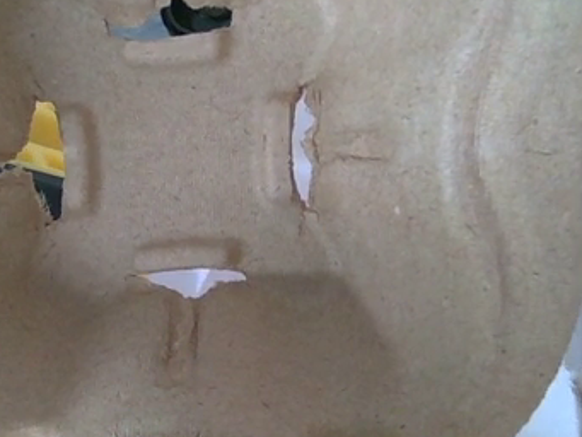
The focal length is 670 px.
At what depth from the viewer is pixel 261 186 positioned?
100 mm

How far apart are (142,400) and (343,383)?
0.090 ft

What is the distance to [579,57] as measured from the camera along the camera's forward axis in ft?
0.269

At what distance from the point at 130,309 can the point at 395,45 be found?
0.179 feet

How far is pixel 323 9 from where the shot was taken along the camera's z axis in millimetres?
94

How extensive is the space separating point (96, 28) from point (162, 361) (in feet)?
0.161

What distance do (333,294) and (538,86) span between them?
3.8 centimetres

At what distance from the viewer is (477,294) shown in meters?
0.086

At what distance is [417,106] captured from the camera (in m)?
0.088

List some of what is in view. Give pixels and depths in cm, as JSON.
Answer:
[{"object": "carrier", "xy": [156, 118], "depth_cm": 9.9}]

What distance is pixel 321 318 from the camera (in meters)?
0.097

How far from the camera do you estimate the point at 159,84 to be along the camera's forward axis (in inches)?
3.83

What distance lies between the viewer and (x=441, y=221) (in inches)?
3.44

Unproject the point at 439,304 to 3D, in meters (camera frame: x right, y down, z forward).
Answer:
(0.019, 0.011, 0.089)

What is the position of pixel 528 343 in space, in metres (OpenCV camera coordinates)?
(0.029, 0.016, 0.086)
